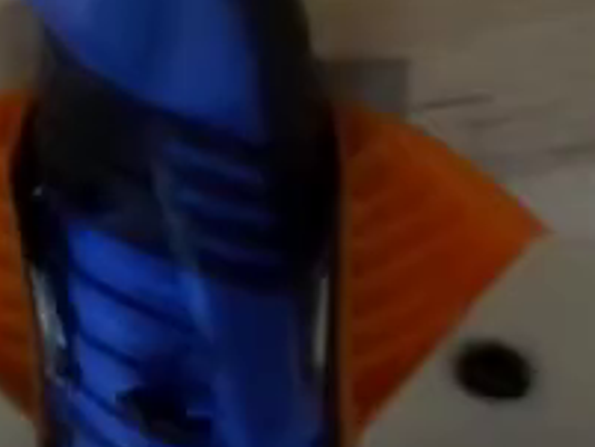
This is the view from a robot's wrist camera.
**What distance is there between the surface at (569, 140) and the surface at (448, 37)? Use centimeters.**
3.6

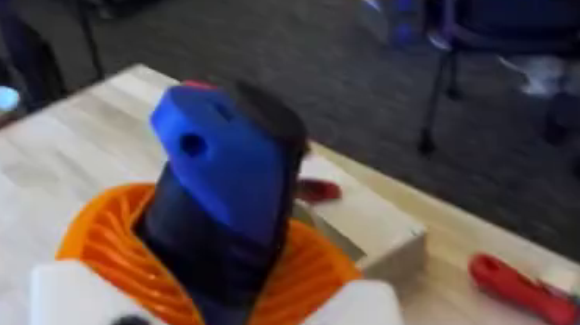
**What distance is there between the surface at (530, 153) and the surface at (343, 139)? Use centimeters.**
74.1

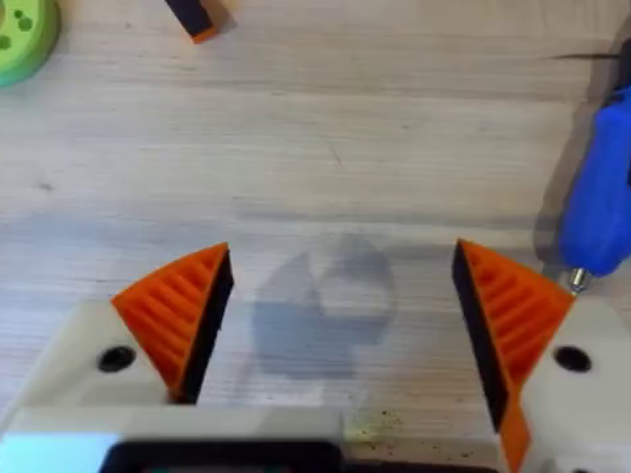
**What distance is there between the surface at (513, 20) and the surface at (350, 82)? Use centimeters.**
12.2

